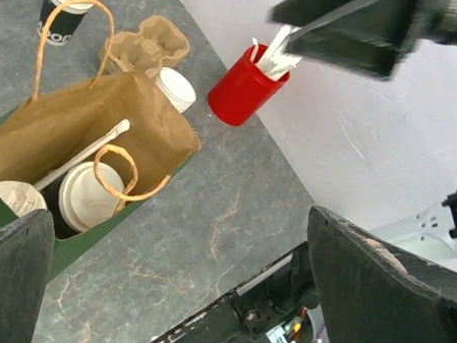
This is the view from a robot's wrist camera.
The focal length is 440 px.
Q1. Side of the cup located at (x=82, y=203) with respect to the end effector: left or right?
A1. left

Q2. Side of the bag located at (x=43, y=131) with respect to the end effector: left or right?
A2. left

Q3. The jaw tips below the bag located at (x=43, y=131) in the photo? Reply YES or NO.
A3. YES

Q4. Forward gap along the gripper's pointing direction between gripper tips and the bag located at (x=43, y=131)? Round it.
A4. 10 inches

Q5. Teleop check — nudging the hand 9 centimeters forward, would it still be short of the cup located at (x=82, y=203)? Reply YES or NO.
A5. YES

